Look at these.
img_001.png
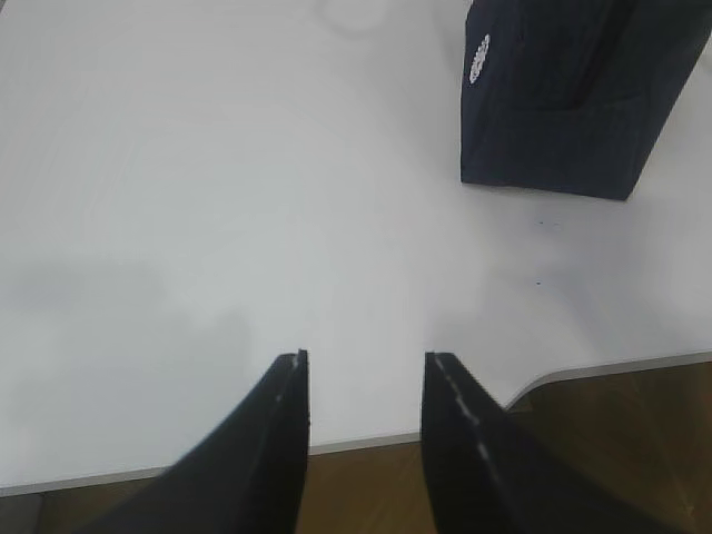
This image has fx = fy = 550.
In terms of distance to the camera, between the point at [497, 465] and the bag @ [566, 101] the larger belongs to the bag @ [566, 101].
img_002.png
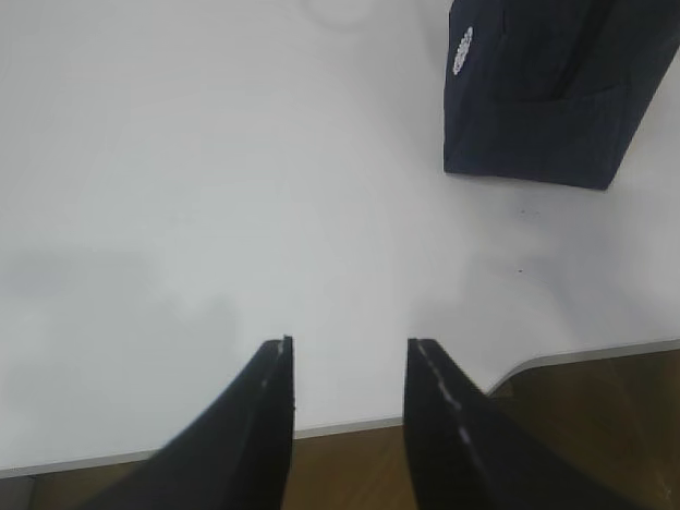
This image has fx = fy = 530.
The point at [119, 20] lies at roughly 58.4 cm from the camera.
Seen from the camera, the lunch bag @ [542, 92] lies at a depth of 33.2 cm.
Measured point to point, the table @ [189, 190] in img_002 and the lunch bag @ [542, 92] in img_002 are 27.9 cm apart.
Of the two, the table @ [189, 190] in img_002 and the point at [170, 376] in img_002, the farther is the table @ [189, 190] in img_002.
